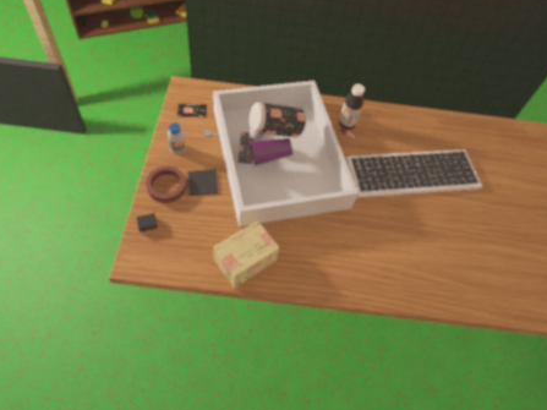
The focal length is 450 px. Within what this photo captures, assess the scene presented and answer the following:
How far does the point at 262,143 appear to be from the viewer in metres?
1.161

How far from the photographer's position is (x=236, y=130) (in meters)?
1.295

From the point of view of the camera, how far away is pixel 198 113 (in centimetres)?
131.9

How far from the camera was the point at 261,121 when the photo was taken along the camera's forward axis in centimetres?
114.3

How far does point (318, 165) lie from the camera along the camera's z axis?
49.38 inches

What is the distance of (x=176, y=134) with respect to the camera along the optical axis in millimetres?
1171

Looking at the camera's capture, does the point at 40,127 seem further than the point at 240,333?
Yes

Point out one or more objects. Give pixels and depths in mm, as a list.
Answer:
- tile (202,182): 1188 mm
- box (245,253): 1025 mm
- keyboard (413,173): 1252 mm

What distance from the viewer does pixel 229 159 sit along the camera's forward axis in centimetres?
114.9

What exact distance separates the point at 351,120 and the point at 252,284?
56.4 centimetres

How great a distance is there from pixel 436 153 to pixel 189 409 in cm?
127.0

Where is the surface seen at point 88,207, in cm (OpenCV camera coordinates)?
(-86.9, 1.0, 211.8)

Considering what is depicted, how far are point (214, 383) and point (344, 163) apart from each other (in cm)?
107.7

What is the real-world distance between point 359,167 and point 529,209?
474mm

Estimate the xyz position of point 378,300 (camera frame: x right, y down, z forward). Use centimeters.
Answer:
(24.5, 22.1, 107.0)

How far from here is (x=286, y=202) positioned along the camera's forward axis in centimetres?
109.8

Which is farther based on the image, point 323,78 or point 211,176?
point 323,78
